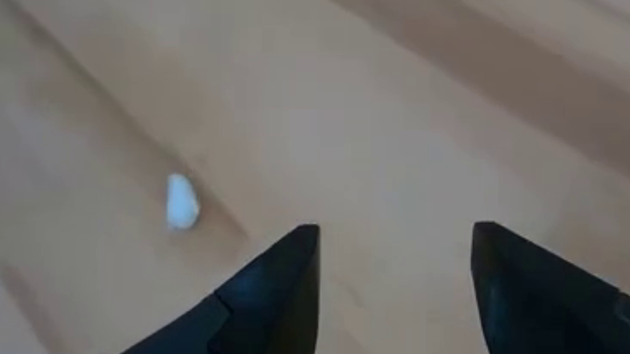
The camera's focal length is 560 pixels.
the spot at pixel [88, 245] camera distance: 12.5 inches
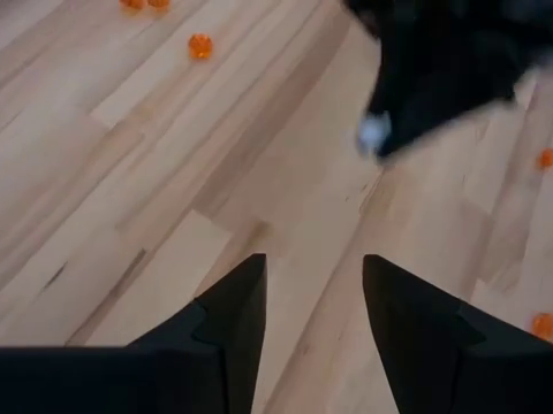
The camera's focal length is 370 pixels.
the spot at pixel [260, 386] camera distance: 11.3 inches
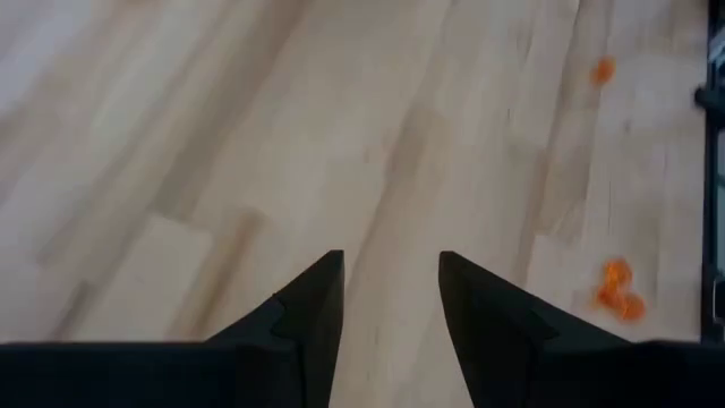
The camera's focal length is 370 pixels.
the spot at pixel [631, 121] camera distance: 15.2 inches
